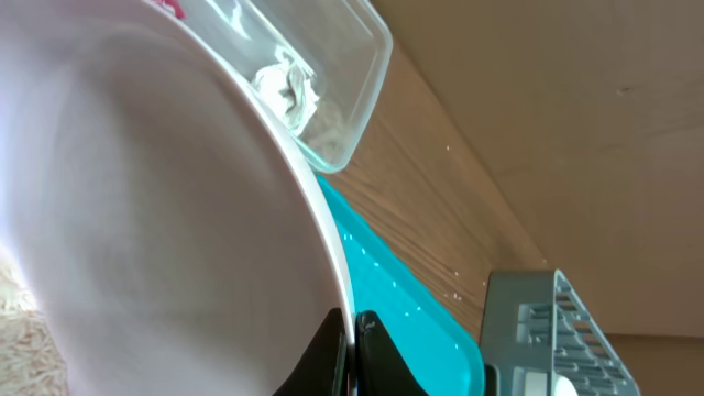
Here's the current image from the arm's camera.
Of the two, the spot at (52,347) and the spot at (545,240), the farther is the spot at (545,240).
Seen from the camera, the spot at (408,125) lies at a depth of 0.53 meters.
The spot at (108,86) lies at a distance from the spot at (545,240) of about 0.86 meters.
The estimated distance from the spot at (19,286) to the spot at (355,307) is 0.28 meters.
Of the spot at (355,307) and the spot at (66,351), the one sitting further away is the spot at (355,307).
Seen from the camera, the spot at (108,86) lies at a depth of 0.11 meters.
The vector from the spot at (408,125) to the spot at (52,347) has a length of 0.47 meters.
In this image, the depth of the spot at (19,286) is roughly 0.14 meters.
